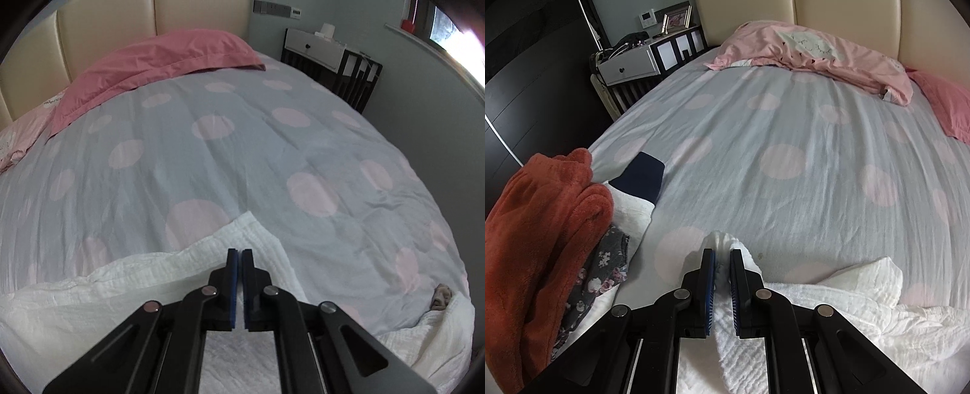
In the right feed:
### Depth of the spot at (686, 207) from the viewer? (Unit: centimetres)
Around 26.0cm.

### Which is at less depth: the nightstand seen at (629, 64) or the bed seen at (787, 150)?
The bed, by the look of it.

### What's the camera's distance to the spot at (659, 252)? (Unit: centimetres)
About 22.7cm from the camera.

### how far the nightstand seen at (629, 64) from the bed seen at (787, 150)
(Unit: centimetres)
About 87.5cm apart.

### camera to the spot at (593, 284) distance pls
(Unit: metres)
About 0.152m.

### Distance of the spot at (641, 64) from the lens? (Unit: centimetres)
I'd estimate 68.6cm.

